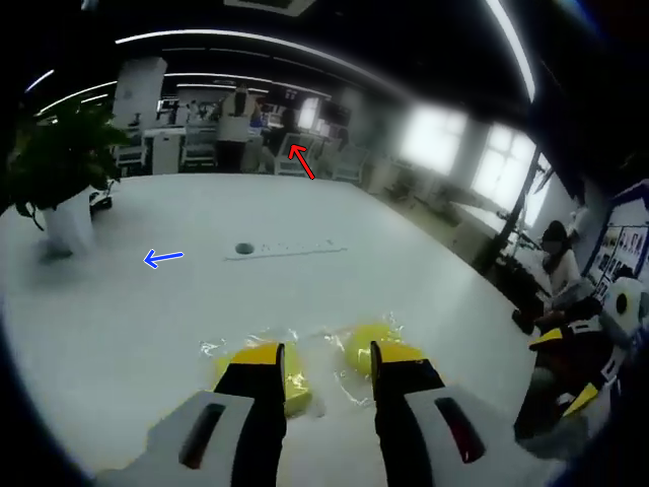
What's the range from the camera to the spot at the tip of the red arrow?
~2.39 m
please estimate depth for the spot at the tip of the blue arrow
~0.31 m
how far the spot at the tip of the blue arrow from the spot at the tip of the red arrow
~2.41 m
